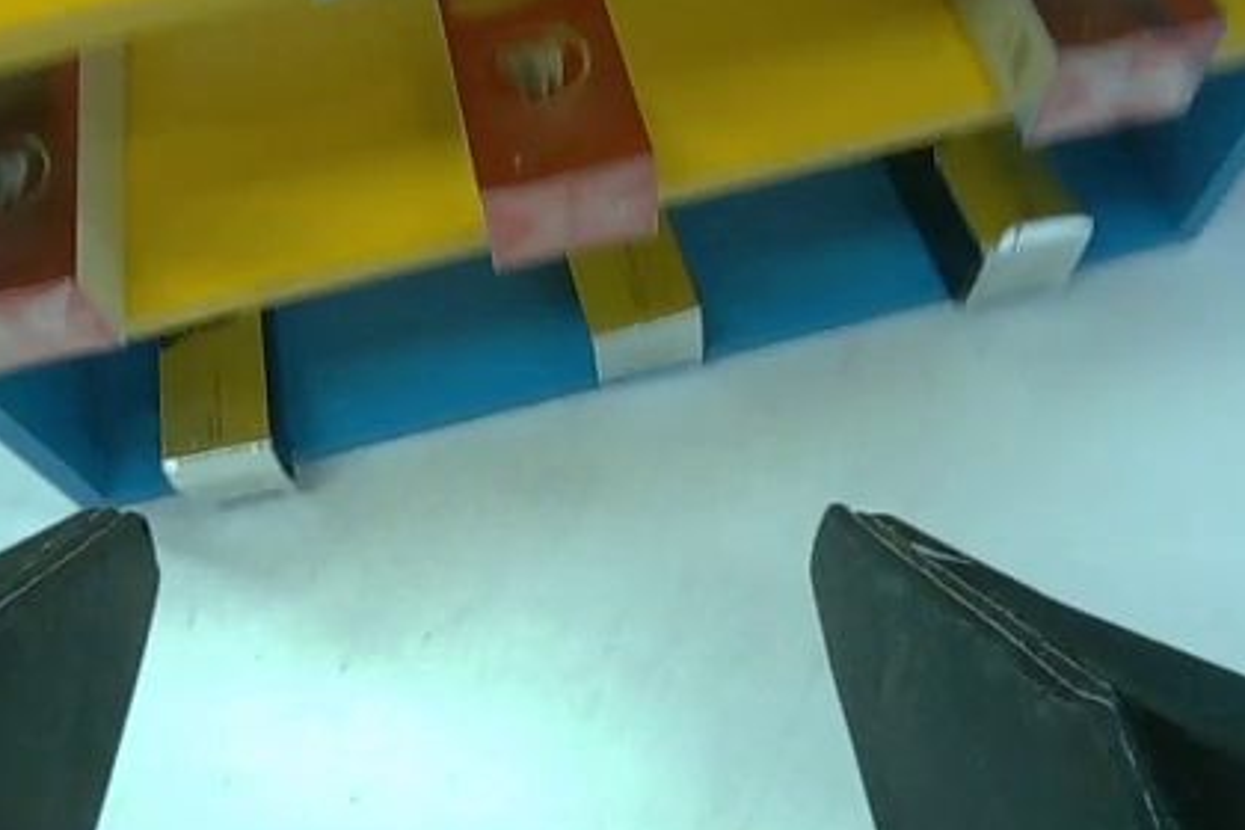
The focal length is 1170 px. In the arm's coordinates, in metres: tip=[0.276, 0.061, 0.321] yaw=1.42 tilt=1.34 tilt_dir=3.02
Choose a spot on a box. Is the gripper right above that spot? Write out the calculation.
Box: at (1089, 7)
Where the gripper would land: (594, 811)
Gap right in the picture ≈ 0.171 m
Gap up in the picture ≈ 0.212 m
Picture right, in the arm's axes = (cos(yaw), sin(yaw)) = (cos(1.42), sin(1.42)) = (0.150, 0.989)
Picture up, in the arm's axes = (-sin(yaw), cos(yaw)) = (-0.989, 0.150)
Move = gap right × picture right + gap up × picture up = 0.171 × (0.150, 0.989) + 0.212 × (-0.989, 0.150) = (-0.184, 0.201) m
New position = tip + move = (0.276, 0.061) + (-0.184, 0.201) = (0.092, 0.262) m
Length of the move = √((-0.184)² + 0.201²) = 0.273 m
Lined up (within 0.02 m)? 0.273 ≥ 0.02, so no
